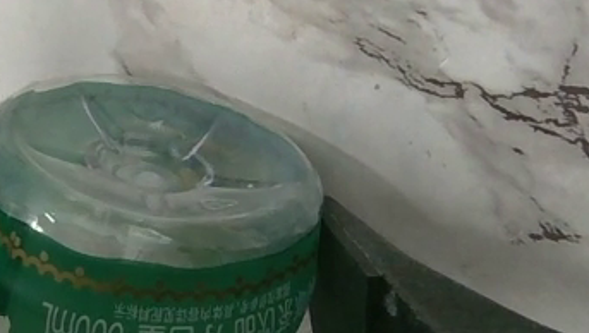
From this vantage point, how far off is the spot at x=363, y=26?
0.140 m
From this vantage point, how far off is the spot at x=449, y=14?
0.135 m
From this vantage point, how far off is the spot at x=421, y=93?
0.141 m
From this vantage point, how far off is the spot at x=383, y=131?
0.146 m
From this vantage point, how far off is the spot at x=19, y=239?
0.101 m
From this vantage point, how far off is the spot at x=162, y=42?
0.156 m
